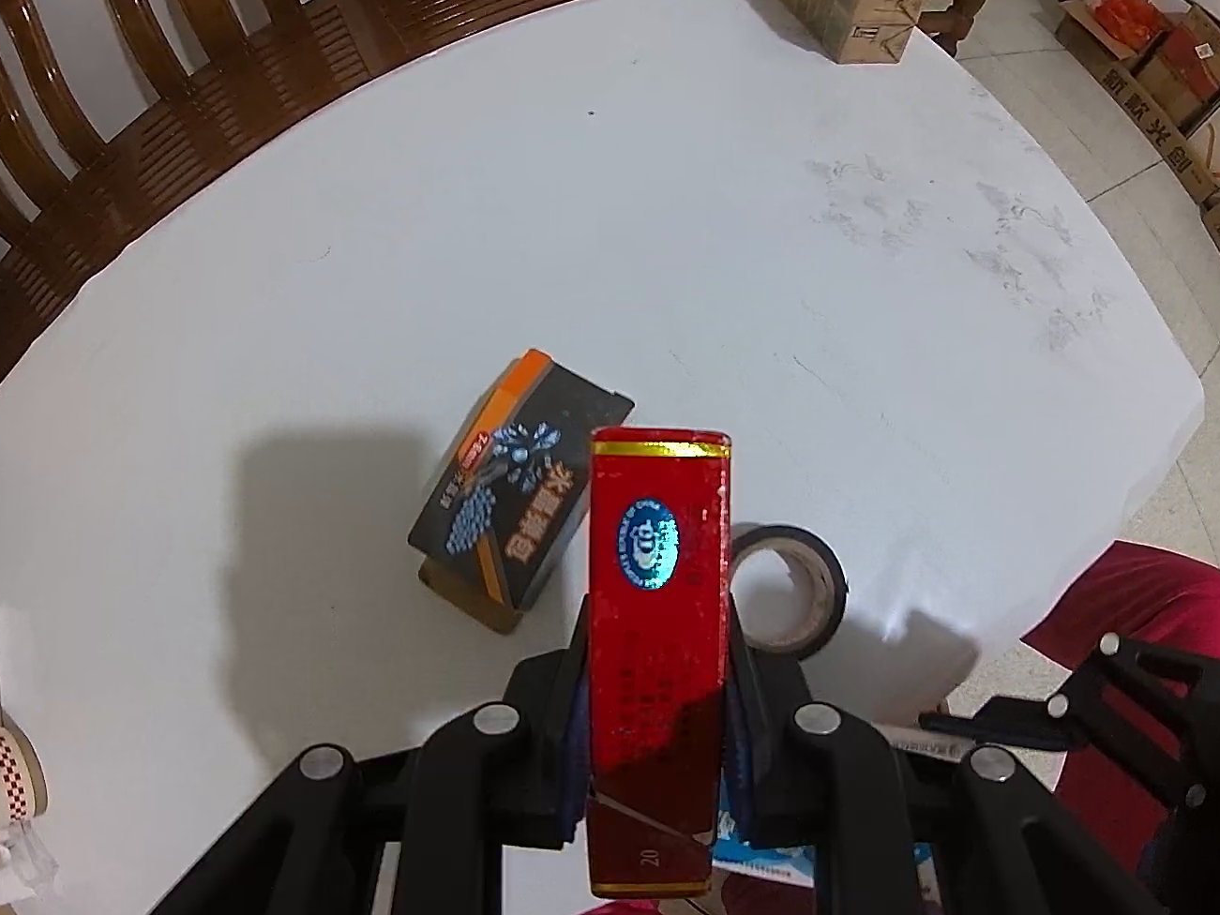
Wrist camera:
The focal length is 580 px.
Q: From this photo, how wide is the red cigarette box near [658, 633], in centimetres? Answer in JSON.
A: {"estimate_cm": 2.2}
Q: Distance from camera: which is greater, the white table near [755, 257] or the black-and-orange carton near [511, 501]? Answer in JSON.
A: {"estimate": "white table"}
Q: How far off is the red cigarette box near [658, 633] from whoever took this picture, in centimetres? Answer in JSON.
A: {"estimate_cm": 8.9}
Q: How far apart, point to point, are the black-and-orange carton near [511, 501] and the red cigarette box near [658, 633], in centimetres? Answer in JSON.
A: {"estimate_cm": 12.4}
